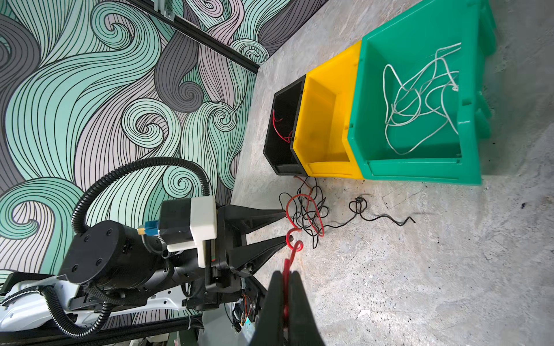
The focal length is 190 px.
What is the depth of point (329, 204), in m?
0.36
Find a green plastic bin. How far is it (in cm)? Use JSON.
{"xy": [439, 23], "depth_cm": 21.8}
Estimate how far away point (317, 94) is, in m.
0.38
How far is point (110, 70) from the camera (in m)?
0.64
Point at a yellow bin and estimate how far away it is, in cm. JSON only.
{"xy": [322, 149], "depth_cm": 38.2}
